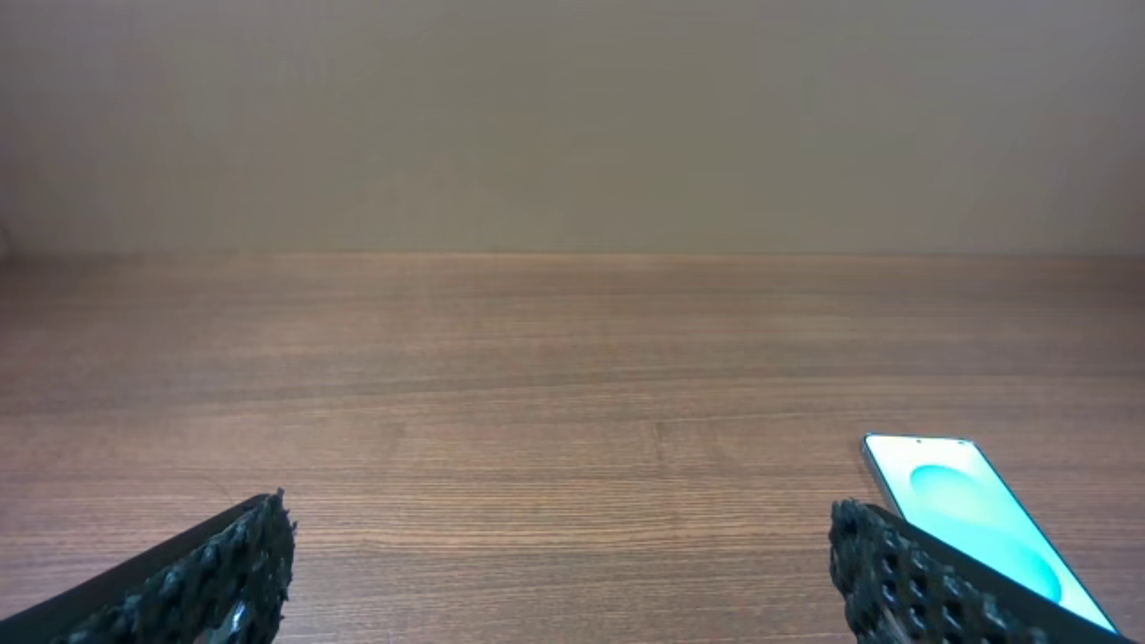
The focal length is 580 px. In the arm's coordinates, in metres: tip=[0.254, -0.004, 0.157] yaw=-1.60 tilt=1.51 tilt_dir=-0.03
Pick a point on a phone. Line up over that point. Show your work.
Phone: pixel (949, 492)
Going straight down, the gripper lands: below the picture
Offset right in the picture: about 0.217 m
Offset up in the picture: about 0.169 m
Picture right, in the arm's axes = (cos(yaw), sin(yaw)) = (cos(-1.60), sin(-1.60)) = (-0.029, -1.000)
Picture up, in the arm's axes = (-sin(yaw), cos(yaw)) = (1.000, -0.029)
Move = offset right * picture right + offset up * picture up = 0.217 * (-0.029, -1.000) + 0.169 * (1.000, -0.029) = (0.163, -0.222) m
New position = tip + move = (0.254, -0.004) + (0.163, -0.222) = (0.417, -0.226) m
Length of the move = sqrt(0.163^2 + (-0.222)^2) = 0.275 m
Lined up to begin with (within 0.02 m)? 0.275 >= 0.02, so no
